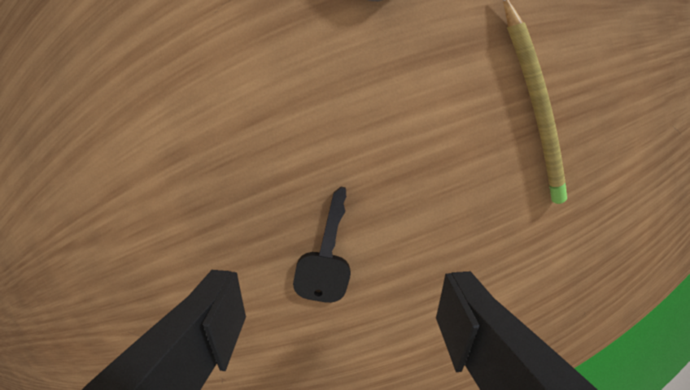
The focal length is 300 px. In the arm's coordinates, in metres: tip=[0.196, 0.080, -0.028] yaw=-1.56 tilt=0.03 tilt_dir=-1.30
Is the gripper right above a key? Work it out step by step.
Key: pixel (324, 262)
Spot straight below the gripper: (339, 249)
Error right in the image: about -0.006 m
Error up in the image: about -0.005 m
Image right, in the arm's axes = (cos(yaw), sin(yaw)) = (cos(-1.56), sin(-1.56)) = (0.011, -1.000)
Image up, in the arm's axes = (-sin(yaw), cos(yaw)) = (1.000, 0.011)
Move = error right * image right + error up * image up = -0.006 * (0.011, -1.000) + (-0.005) * (1.000, 0.011) = (-0.005, 0.006) m
New position = tip + move = (0.196, 0.080) + (-0.005, 0.006) = (0.191, 0.086) m
Distance to move = sqrt((-0.005)^2 + 0.006^2) = 0.008 m
Lined up (within 0.02 m)? 0.008 < 0.02, so yes
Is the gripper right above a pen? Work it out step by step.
Pen: pixel (538, 102)
Spot straight below the gripper: (339, 249)
Error right in the image: about 0.082 m
Error up in the image: about 0.068 m
Image right, in the arm's axes = (cos(yaw), sin(yaw)) = (cos(-1.56), sin(-1.56)) = (0.011, -1.000)
Image up, in the arm's axes = (-sin(yaw), cos(yaw)) = (1.000, 0.011)
Move = error right * image right + error up * image up = 0.082 * (0.011, -1.000) + 0.068 * (1.000, 0.011) = (0.069, -0.081) m
New position = tip + move = (0.196, 0.080) + (0.069, -0.081) = (0.265, -0.001) m
Distance to move = sqrt(0.069^2 + (-0.081)^2) = 0.106 m
Lined up (within 0.02 m)? 0.106 >= 0.02, so no
